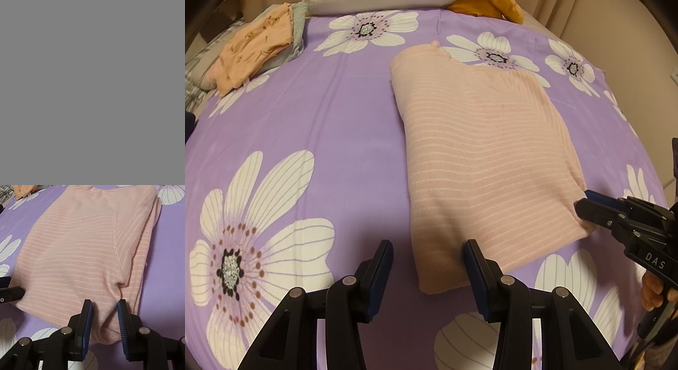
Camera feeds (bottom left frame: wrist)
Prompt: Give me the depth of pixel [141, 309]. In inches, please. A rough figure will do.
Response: The range from the camera to pixel [141, 309] is 5 inches.

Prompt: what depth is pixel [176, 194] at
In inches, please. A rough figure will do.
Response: Pixel [176, 194] is at a depth of 8 inches.

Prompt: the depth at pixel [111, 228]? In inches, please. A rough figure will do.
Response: The z-distance from the camera to pixel [111, 228] is 6 inches.

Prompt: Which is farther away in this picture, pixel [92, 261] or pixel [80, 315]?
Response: Comparing pixel [92, 261] with pixel [80, 315], the object at greater depth is pixel [92, 261].

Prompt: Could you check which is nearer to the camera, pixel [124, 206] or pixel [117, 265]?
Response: Of pixel [124, 206] and pixel [117, 265], nearest the camera position is pixel [117, 265].

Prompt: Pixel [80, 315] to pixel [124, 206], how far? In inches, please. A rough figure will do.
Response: Taking depth into account, pixel [80, 315] and pixel [124, 206] are 6 inches apart.

